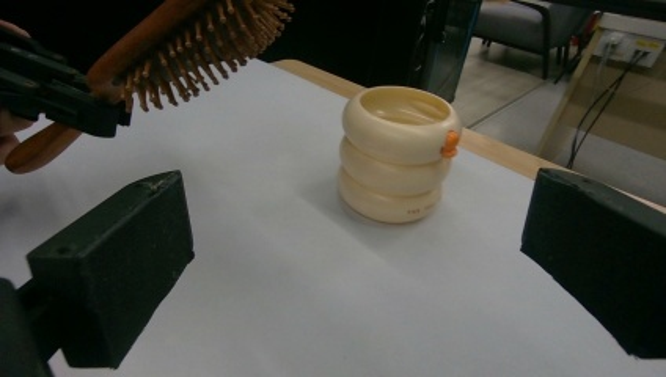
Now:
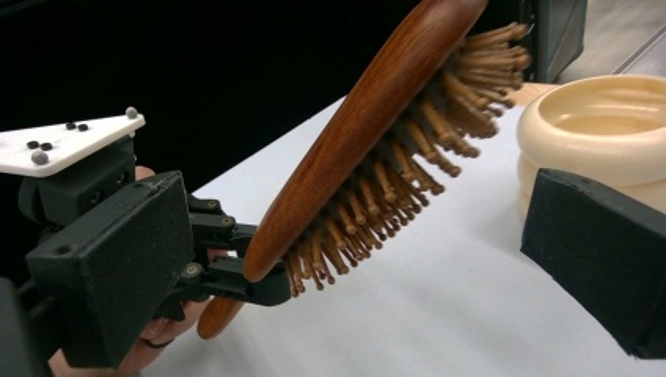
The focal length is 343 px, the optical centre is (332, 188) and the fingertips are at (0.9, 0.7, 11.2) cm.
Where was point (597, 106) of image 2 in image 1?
[404, 110]
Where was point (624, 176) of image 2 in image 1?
[397, 155]
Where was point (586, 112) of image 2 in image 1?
[396, 112]
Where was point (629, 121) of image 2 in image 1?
[415, 123]
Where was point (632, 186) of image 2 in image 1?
[401, 165]
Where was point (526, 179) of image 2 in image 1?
[346, 157]
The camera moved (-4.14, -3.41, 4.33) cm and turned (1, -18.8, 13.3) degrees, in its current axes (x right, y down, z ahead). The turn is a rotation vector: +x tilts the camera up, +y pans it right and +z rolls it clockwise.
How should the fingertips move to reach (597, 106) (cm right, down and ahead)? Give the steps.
Match in image 1: (404, 110)
Lens distortion: small
Without the rotation = (404, 110) rotated by (-1, 18.8, -13.3) degrees = (510, 77)
Parallax in x = 510 - 597 = -87 px
Pixels from centre = 510 - 332 = 178 px
Depth = (focal length * move right - pixels from centre * move ahead) / parallax = (343 * (-4.14) - 178 * 4.33) / (-87) = (-1420.02 - 770.74) / (-87) = -2190.76 / (-87) = 25.2 cm
Right of the camera ≈ 19.7 cm
Down from the camera ≈ -6.1 cm
From the fingertips = (right, down, depth) - fingertips = (19.7, -6.1, 25.2) - (0.9, 0.7, 11.2) = (18.8, -6.8, 14.0) cm
Would closing now pinch that exact spot? no
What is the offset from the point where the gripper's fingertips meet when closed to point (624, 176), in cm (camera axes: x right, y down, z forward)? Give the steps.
Match in image 1: (397, 155)
Lens distortion: small
Without the rotation = (397, 155) rotated by (-1, 18.8, -13.3) degrees = (514, 127)
Parallax in x = 514 - 624 = -110 px
Pixels from centre = 514 - 332 = 182 px
Depth = (focal length * move right - pixels from centre * move ahead) / parallax = (343 * (-4.14) - 182 * 4.33) / (-110) = (-1420.02 - 788.06) / (-110) = -2208.08 / (-110) = 20.1 cm
Right of the camera ≈ 17.3 cm
Down from the camera ≈ -0.7 cm
From the fingertips = (right, down, depth) - fingertips = (17.3, -0.7, 20.1) - (0.9, 0.7, 11.2) = (16.4, -1.4, 8.9) cm
Would closing now pinch that exact spot? no
